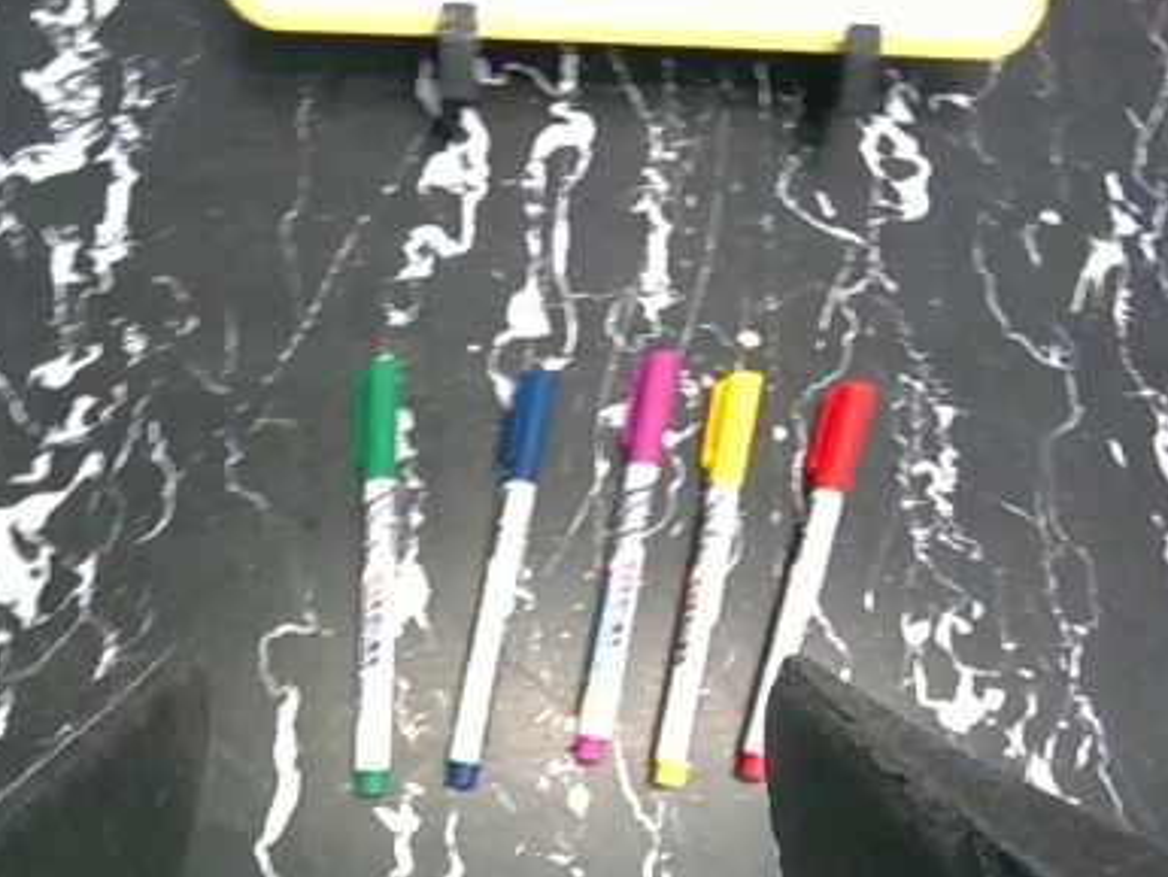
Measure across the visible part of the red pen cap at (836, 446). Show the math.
Real size ≈ 3.8 cm
Opposite edges: (826, 487), (854, 384)
Size in the image = √((854 − 826)² + (487 − 384)²) = 107 px
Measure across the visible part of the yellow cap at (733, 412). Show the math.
Real size ≈ 4.1 cm
Opposite edges: (720, 484), (741, 371)
Size in the image = √((741 − 720)² + (484 − 371)²) = 115 px
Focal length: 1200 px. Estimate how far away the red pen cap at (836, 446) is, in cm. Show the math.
Distance = focal length × real size / size in the image = 1200 × 3.8 / 107 = 42.6 cm
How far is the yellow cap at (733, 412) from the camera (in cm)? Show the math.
Distance = focal length × real size / size in the image = 1200 × 4.1 / 115 = 42.8 cm
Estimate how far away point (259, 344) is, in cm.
40.2
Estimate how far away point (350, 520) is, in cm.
39.1
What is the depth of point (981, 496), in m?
0.421
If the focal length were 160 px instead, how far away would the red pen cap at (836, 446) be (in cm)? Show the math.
Distance = focal length × real size / size in the image = 160 × 3.8 / 107 = 5.7 cm
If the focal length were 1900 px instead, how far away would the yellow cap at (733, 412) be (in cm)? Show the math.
Distance = focal length × real size / size in the image = 1900 × 4.1 / 115 = 67.7 cm
